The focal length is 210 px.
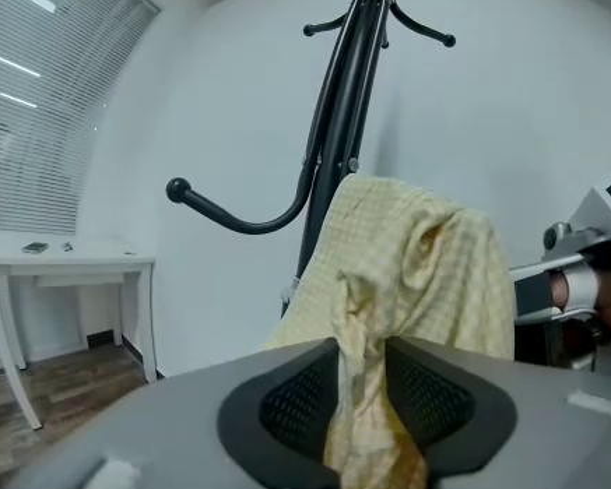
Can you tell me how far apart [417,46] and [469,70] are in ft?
0.696

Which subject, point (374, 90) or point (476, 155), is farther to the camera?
point (374, 90)

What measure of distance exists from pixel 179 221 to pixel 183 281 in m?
0.274

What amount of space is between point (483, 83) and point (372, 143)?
444mm

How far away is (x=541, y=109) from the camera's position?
323mm

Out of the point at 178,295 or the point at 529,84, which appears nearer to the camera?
the point at 529,84

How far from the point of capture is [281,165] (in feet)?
2.359

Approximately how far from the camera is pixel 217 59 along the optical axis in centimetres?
95.1

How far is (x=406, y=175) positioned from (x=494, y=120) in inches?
13.58

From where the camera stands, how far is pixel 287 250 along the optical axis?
0.704 metres

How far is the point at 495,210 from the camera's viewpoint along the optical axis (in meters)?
0.421

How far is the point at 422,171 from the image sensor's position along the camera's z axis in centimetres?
51.4

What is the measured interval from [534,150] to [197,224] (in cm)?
127.2

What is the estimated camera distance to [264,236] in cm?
74.2

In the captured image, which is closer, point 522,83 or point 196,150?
point 522,83

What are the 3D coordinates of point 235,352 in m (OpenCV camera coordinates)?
(-0.297, 0.435, 0.825)

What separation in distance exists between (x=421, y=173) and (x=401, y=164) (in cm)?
6.5

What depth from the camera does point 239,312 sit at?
0.802 meters

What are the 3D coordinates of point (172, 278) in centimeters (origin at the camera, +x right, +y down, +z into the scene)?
(-65.3, 16.6, 100.0)

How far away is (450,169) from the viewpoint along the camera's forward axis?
478mm

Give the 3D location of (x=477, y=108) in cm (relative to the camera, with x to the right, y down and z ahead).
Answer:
(50.2, -42.9, 43.1)
